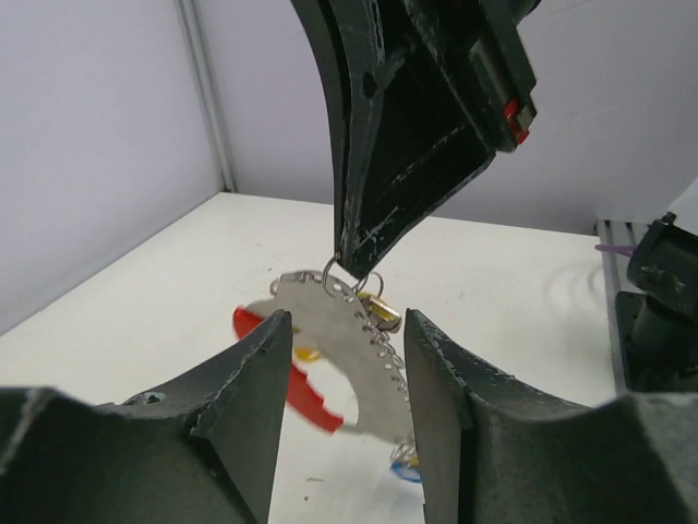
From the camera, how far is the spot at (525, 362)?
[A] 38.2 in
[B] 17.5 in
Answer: B
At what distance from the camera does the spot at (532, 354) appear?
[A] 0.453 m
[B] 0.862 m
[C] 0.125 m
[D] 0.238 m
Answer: A
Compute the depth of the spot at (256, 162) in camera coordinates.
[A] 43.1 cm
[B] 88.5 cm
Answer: B
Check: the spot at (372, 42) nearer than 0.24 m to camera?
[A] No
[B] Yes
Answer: B
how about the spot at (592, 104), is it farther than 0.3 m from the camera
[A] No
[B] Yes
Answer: B
